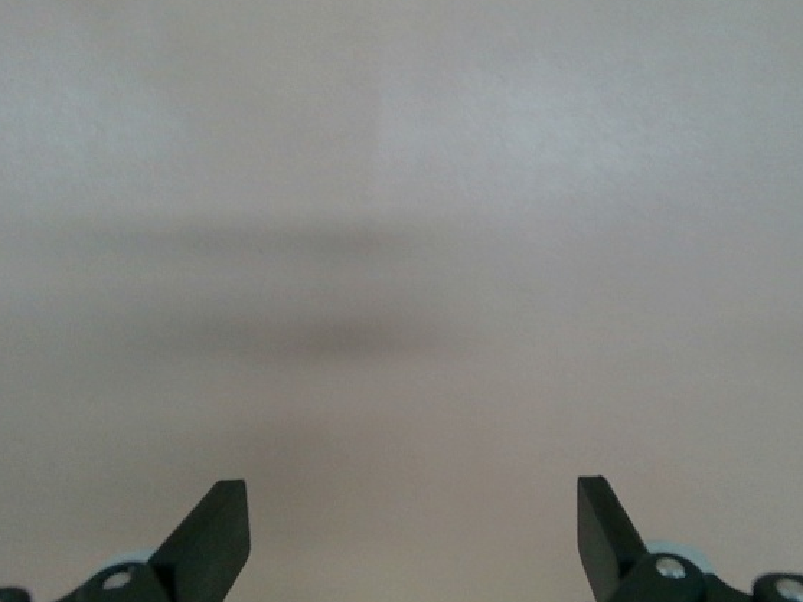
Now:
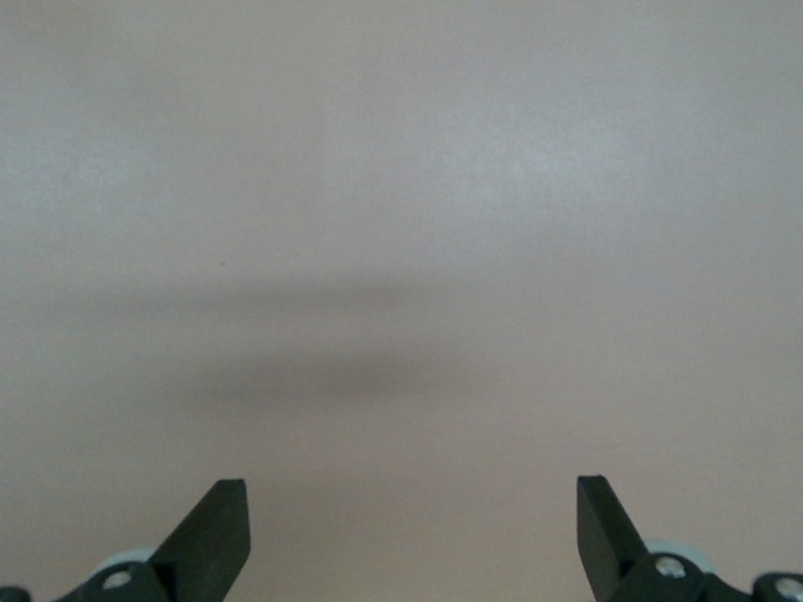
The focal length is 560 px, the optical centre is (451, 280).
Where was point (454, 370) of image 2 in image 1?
[504, 376]
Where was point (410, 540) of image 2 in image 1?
[444, 548]
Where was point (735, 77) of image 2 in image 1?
out of view
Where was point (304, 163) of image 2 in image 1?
[354, 143]
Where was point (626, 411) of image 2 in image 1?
[683, 427]
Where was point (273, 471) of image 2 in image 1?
[303, 470]
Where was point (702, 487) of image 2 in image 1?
[756, 510]
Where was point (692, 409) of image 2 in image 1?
[753, 429]
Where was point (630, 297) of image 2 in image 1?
[699, 308]
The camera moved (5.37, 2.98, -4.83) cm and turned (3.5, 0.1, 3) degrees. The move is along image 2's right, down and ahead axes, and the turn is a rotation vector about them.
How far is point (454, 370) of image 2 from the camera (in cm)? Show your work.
Same point in image 1: (504, 376)
Lens distortion: small
Without the rotation = (504, 376) rotated by (-3.5, -0.1, -3) degrees = (510, 409)
Parallax in x = 510 - 454 = 56 px
Pixels from centre = 510 - 451 = 59 px
Depth = (focal length · move right - pixels from centre · move ahead) / parallax = (560 · 5.37 - 59 · (-4.83)) / 56 = (3007.2 - (-284.97)) / 56 = 3292.17 / 56 = 58.8 cm
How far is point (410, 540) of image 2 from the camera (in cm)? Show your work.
Same point in image 1: (444, 548)
Lens distortion: small
Without the rotation = (444, 548) rotated by (-3.5, -0.1, -3) degrees = (458, 591)
Parallax in y = 591 - 540 = 51 px
Pixels from centre = 591 - 280 = 311 px
Depth = (focal length · move down - pixels from centre · move ahead) / parallax = (560 · 2.98 - 311 · (-4.83)) / 51 = (1668.8 - (-1502.13)) / 51 = 3170.93 / 51 = 62.2 cm
